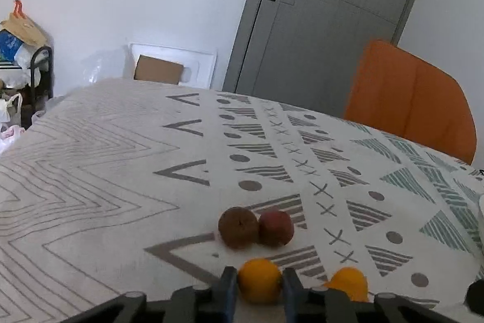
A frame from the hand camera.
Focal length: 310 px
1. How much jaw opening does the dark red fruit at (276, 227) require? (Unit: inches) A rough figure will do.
1
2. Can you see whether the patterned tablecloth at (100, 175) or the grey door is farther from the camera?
grey door
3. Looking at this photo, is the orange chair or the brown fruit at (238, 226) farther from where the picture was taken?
orange chair
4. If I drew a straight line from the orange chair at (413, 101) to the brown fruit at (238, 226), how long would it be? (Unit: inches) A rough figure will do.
30
